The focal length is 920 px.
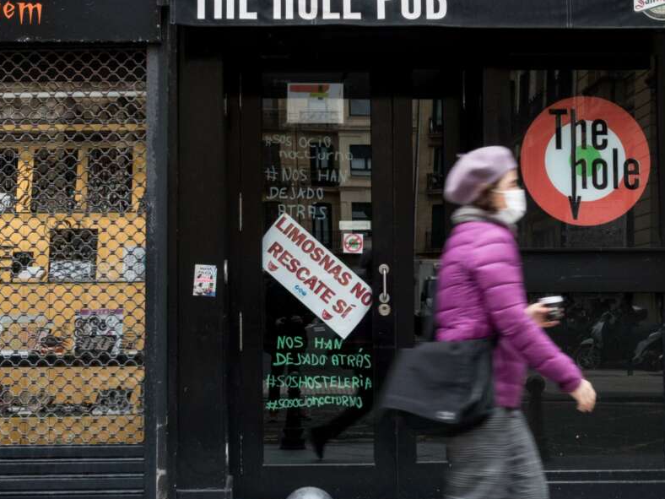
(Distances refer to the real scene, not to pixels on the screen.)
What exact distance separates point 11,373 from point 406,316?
276 centimetres

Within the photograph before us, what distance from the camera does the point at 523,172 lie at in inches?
257

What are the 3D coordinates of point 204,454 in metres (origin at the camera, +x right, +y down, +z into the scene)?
(-0.85, 1.36, 6.07)

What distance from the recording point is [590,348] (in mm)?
6484

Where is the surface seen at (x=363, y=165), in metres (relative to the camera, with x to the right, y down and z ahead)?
(0.22, -0.61, 6.68)

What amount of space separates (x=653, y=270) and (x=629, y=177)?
69 centimetres

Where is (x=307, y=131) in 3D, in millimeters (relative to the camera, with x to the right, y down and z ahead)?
(-182, -864, 6703)

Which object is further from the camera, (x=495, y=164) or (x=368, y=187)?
(x=368, y=187)

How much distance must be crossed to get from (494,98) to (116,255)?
9.34ft

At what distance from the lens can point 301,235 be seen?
6642mm

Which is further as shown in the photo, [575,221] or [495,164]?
[575,221]

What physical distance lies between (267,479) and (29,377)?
1.79 meters

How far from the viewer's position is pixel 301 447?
21.4 feet

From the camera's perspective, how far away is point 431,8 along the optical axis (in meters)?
6.01

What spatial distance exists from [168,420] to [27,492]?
1021mm

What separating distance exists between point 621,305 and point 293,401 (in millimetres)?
2412

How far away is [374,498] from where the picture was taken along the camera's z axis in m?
6.47

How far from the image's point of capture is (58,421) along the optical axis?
618 centimetres

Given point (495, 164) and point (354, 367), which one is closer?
point (495, 164)

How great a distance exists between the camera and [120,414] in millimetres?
6197

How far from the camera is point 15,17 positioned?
6.02 metres
